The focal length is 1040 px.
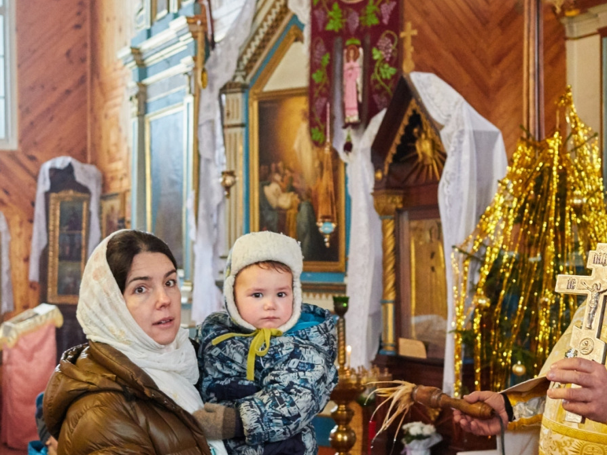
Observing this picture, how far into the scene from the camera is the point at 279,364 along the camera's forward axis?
111 inches

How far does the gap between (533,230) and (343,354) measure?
1.59 metres

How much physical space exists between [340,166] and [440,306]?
2000 millimetres

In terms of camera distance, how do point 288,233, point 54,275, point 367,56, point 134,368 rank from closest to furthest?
1. point 134,368
2. point 367,56
3. point 288,233
4. point 54,275

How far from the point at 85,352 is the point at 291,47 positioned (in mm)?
7109

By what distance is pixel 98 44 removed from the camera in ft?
47.9

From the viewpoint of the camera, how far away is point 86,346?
2.65 m

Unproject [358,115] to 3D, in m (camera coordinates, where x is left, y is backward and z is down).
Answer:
(-0.42, -7.92, -0.85)

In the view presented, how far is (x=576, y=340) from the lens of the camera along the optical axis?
274 cm

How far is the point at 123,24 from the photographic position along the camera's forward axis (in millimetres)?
13712

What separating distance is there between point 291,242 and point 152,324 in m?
0.57

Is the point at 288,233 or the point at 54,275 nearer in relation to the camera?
the point at 288,233

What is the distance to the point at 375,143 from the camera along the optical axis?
7537 millimetres

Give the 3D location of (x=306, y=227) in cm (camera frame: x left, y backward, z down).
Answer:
(-2, -904, 0)

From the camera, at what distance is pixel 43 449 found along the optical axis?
4324mm

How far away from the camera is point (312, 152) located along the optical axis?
9.07 metres

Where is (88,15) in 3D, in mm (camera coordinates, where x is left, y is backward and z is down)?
(3005, -14747, -2953)

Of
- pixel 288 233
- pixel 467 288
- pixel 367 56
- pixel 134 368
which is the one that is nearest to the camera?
pixel 134 368

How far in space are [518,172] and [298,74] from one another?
409 centimetres

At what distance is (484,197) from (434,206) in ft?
1.74

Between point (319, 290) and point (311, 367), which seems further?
point (319, 290)

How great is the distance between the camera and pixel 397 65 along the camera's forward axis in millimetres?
7681

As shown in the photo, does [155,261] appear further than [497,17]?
No
